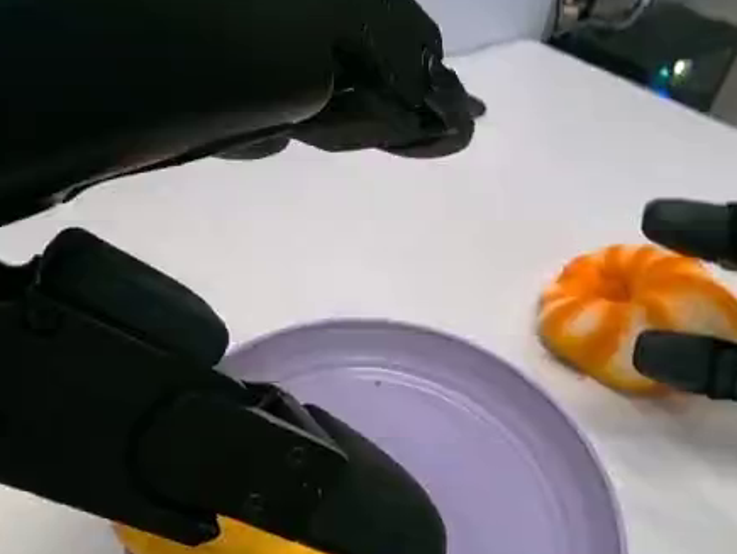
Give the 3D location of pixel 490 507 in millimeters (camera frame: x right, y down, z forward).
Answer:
(55, 105, 304)

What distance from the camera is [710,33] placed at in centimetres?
143.0

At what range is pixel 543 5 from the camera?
2.443 ft

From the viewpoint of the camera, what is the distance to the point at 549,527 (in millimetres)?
296

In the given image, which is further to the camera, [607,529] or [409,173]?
[409,173]

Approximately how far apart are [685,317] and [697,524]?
0.337ft

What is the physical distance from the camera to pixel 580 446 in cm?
31.2

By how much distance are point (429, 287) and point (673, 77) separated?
115.2 centimetres

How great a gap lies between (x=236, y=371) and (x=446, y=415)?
4.29 inches

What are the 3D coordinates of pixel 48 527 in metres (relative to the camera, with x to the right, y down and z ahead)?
(-0.139, 0.109, 0.282)

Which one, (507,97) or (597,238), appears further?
(507,97)

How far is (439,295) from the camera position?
0.419 meters

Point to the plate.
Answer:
(539,495)

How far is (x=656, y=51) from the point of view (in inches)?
52.22

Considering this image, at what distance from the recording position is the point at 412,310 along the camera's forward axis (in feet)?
1.335

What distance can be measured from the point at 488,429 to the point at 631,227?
23.1cm

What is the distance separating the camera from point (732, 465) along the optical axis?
0.339m

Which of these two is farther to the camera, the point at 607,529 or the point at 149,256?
the point at 149,256
